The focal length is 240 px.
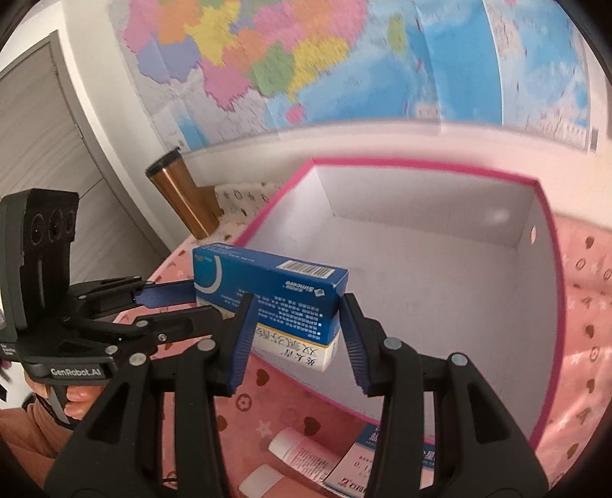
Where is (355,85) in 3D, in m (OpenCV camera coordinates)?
(0.070, -0.185, 0.230)

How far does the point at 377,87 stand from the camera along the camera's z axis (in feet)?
0.711

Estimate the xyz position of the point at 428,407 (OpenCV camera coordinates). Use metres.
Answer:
(0.116, 0.146, 0.144)

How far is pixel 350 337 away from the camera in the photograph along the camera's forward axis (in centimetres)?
9.3

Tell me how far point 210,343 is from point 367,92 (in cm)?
28.5

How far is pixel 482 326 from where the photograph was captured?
0.170 meters

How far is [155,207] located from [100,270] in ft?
1.701

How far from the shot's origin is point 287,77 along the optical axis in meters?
0.266

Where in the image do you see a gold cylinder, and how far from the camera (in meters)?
(184,195), 0.426 meters

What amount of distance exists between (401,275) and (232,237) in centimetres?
31.7

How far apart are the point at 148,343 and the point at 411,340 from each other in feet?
0.724

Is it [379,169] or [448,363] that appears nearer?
[448,363]

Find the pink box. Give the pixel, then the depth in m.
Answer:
[421,165], 0.221 m

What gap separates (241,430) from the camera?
18.3cm

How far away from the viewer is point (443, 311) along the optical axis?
20.3 centimetres

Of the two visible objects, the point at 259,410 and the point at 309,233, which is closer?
the point at 259,410

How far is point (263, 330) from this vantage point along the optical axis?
12.8cm

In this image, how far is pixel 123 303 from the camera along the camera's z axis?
5.53 inches

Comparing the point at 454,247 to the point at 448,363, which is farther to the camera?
the point at 454,247
